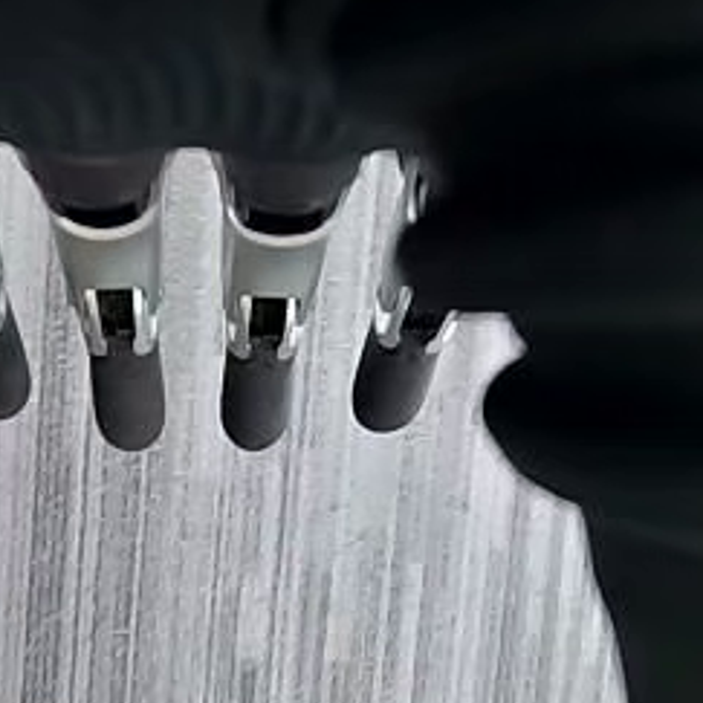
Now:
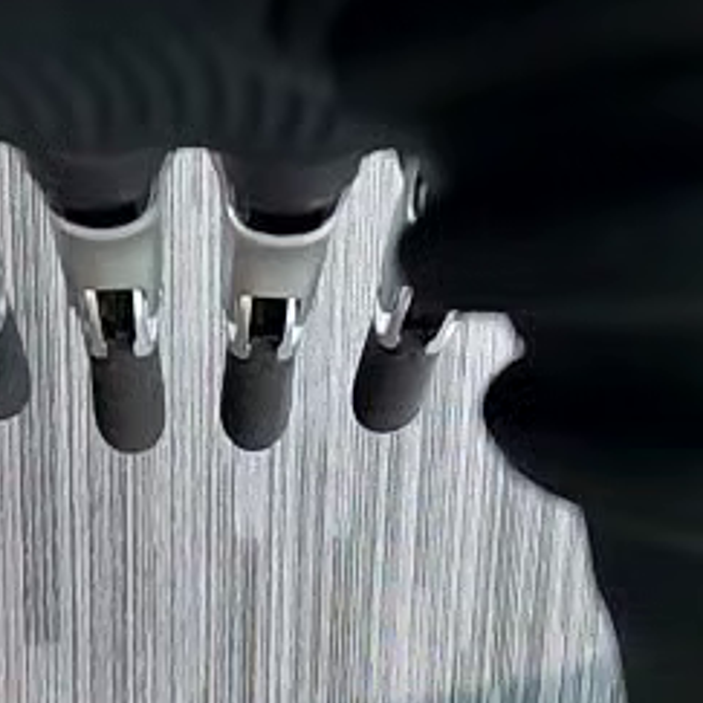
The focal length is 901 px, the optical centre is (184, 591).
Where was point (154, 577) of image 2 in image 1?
[151, 691]
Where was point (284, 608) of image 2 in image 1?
out of view
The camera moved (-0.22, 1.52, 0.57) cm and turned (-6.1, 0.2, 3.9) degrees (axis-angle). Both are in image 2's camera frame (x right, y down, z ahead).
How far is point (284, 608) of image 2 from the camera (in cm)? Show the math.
In image 1: out of view, so can't triangulate
Depth ≈ 74.7 cm
